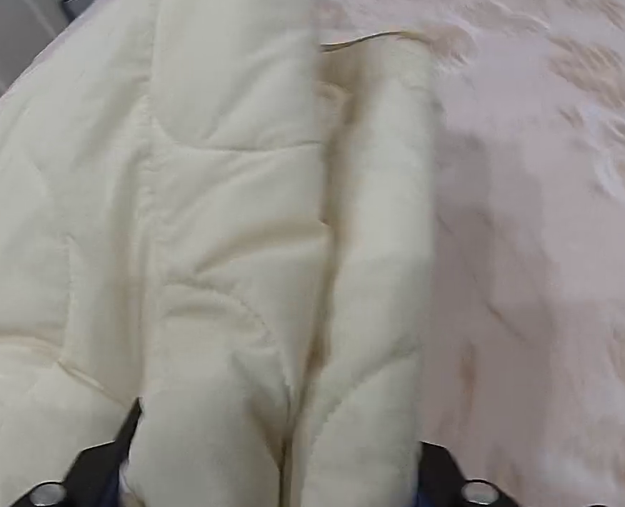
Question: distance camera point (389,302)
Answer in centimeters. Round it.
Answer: 9 centimeters

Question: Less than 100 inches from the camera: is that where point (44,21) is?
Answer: Yes

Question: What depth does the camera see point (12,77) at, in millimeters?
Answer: 1237 millimeters

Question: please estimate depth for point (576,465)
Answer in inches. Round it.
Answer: 5 inches

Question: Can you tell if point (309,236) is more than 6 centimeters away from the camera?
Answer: Yes

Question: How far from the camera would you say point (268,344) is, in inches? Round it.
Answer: 4 inches

